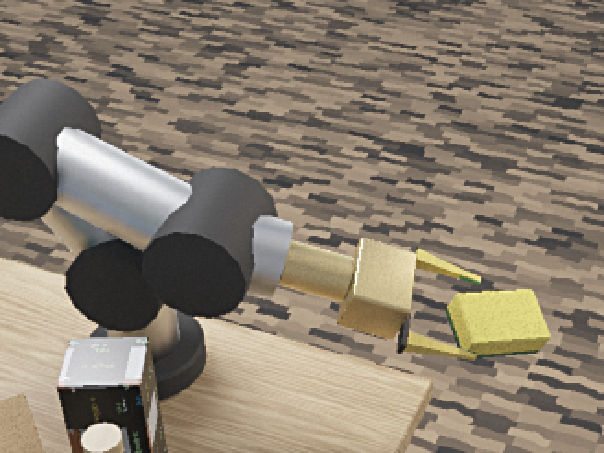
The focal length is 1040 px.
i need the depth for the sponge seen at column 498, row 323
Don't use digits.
One hundred three centimetres
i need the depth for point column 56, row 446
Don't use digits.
One hundred eleven centimetres
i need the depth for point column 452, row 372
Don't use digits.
Two hundred thirty-six centimetres
